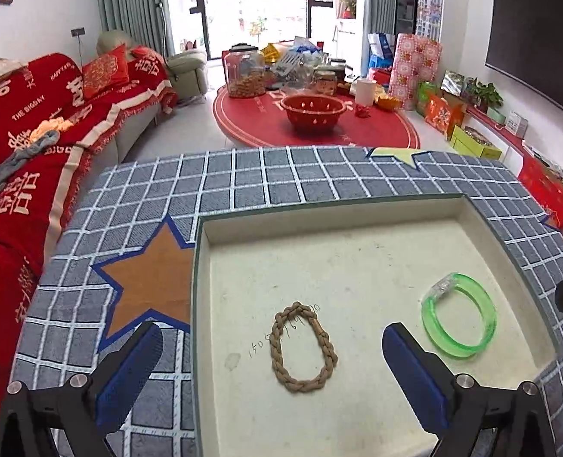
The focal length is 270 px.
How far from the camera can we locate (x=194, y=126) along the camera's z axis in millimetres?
1829

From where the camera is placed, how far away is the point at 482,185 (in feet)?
1.099

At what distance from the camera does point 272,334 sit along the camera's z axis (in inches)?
6.90

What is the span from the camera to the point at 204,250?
0.218m

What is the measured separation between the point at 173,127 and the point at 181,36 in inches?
95.66

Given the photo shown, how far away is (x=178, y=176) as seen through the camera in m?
0.340

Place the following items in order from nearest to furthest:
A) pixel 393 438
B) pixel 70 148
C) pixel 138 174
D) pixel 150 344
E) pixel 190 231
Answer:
pixel 150 344
pixel 393 438
pixel 190 231
pixel 138 174
pixel 70 148

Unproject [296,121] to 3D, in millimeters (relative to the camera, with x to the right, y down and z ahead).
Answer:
(41, -287, 669)

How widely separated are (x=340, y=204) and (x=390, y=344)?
0.157m

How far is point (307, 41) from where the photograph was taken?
1094mm

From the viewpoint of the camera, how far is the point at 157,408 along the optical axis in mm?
138

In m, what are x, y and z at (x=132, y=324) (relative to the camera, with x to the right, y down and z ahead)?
(-0.123, 0.078, 0.185)

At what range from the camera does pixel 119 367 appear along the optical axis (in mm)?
68

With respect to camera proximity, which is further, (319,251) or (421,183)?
(421,183)

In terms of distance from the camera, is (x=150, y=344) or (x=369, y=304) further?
(x=369, y=304)

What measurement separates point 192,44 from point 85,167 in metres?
3.701

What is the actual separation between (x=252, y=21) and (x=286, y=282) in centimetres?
467.6

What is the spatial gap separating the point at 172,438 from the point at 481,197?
453mm

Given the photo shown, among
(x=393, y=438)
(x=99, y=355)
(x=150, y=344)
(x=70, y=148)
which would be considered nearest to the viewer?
(x=150, y=344)

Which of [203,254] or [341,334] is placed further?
[203,254]

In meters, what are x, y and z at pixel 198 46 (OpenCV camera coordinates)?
(-1.321, -3.035, 3.467)

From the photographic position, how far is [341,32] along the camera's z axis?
10.864ft

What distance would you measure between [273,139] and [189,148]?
1.073 m
